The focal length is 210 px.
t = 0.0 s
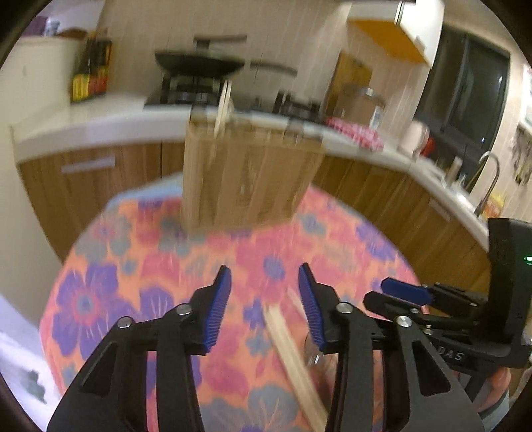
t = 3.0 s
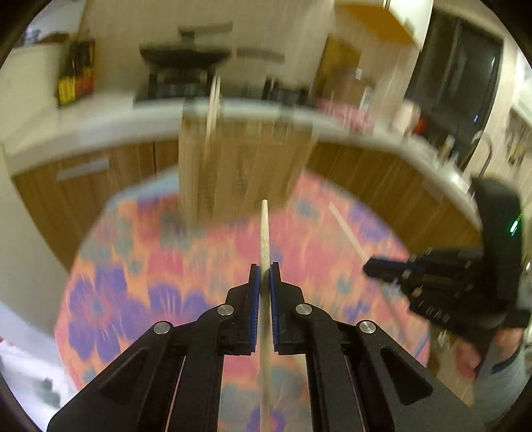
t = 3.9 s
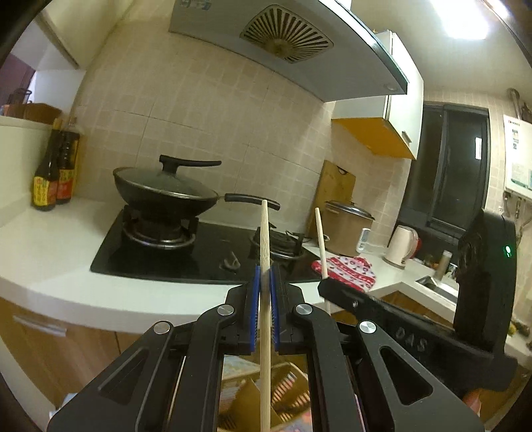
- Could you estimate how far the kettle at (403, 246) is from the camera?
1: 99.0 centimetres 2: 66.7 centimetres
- 1
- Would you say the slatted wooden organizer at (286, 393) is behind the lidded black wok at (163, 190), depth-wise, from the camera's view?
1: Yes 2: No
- 2
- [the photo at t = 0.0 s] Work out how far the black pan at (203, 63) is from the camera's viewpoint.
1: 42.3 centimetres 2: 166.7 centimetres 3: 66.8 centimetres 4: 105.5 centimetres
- 1
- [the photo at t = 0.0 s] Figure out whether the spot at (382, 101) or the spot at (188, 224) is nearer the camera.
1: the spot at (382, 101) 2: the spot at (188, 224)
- 2
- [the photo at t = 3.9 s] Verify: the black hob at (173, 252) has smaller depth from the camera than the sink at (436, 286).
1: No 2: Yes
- 2
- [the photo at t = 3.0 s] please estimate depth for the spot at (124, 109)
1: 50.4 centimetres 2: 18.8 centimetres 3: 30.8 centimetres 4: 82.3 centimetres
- 3
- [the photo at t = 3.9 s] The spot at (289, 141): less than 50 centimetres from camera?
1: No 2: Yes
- 1
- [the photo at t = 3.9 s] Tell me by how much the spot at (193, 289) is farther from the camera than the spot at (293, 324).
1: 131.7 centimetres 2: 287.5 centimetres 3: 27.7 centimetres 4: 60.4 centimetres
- 3
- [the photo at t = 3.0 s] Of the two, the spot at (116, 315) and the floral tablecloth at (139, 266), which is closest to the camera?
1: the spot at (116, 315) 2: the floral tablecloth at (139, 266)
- 1
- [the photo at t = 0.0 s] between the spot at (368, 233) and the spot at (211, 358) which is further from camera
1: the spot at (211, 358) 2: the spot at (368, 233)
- 2
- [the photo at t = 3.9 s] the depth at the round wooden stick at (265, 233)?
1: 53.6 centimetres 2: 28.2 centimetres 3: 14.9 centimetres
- 3
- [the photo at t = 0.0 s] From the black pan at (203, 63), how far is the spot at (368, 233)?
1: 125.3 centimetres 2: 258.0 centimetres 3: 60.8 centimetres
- 3
